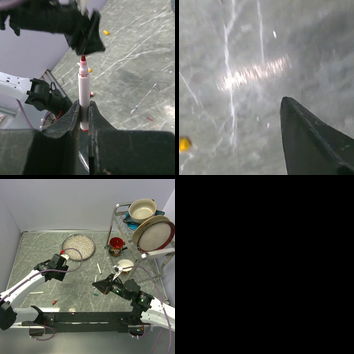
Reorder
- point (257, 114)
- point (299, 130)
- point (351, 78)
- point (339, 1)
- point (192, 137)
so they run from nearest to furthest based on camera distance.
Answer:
point (299, 130)
point (339, 1)
point (351, 78)
point (257, 114)
point (192, 137)

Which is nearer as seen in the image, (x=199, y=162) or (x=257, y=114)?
(x=257, y=114)

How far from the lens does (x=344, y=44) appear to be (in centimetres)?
24.8

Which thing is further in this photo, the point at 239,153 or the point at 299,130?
the point at 239,153

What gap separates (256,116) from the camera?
0.928 feet

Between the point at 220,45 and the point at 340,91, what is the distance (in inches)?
4.08

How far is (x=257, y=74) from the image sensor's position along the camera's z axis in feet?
0.876

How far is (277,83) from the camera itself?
26.7 centimetres

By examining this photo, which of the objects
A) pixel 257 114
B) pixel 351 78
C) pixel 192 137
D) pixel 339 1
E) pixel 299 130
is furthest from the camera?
pixel 192 137

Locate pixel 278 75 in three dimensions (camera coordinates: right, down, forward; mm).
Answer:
(9, -10, 265)

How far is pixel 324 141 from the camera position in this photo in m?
0.094

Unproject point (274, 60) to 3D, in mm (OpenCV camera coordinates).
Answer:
(6, -22, 261)

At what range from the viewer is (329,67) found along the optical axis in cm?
25.6

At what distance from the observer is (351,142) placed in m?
0.095

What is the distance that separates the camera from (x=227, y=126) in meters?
0.291

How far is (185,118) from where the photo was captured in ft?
0.967

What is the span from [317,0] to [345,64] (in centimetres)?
5.4

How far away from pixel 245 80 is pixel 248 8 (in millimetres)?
61

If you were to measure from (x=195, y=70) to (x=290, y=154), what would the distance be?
0.554ft

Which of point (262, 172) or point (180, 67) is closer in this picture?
point (180, 67)

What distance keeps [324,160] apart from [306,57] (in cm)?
18.0

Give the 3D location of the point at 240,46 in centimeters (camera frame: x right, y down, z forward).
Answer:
(-2.1, -3.4, 26.0)

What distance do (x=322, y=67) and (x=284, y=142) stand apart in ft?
0.422
